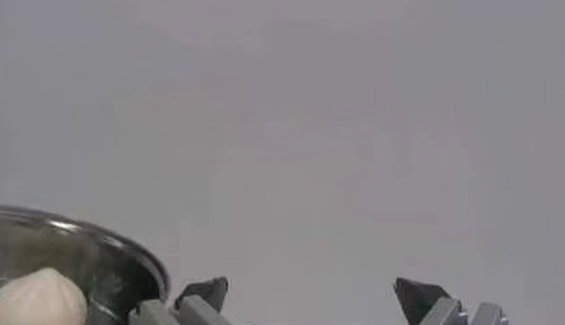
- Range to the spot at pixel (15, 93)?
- 80 centimeters
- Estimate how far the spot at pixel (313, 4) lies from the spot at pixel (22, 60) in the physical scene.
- 57 centimeters
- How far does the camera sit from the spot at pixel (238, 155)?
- 56 centimeters
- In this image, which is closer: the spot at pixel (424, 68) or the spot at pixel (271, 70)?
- the spot at pixel (424, 68)
